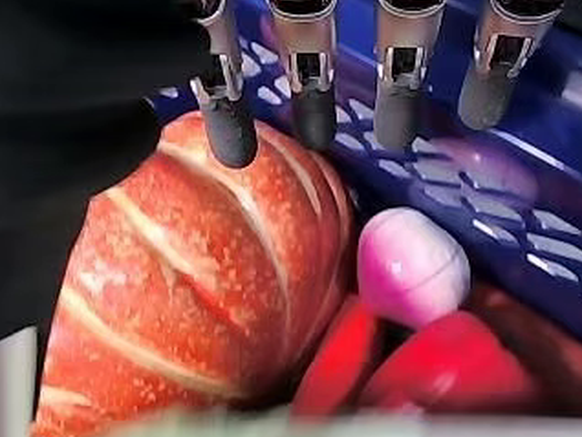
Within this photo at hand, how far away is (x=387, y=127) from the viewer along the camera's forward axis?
174 millimetres

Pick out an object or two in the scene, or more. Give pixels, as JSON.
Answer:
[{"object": "pink-white radish", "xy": [410, 266]}, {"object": "red pepper", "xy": [449, 364]}, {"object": "pumpkin", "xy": [183, 280]}]

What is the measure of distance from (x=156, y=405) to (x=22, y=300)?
0.164 m

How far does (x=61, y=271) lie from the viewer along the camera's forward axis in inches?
2.81

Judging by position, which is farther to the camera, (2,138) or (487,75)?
(487,75)

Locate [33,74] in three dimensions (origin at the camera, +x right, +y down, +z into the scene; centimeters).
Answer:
(-2.0, -1.1, 5.0)

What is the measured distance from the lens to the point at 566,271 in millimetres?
196

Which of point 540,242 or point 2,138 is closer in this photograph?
point 2,138

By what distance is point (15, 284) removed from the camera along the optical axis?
0.062 m

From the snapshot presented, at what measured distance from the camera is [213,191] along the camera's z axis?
0.737 feet

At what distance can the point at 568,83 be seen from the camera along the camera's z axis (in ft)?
0.506

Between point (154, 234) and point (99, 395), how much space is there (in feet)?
0.204

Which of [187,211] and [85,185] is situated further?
[187,211]

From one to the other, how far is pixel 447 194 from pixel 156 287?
0.115 metres

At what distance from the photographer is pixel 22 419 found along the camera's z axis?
0.238 ft

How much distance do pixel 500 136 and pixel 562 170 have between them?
0.022 m

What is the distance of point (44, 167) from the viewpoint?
5.5cm

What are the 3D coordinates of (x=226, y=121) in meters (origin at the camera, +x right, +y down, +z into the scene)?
(-0.017, -0.025, 0.158)
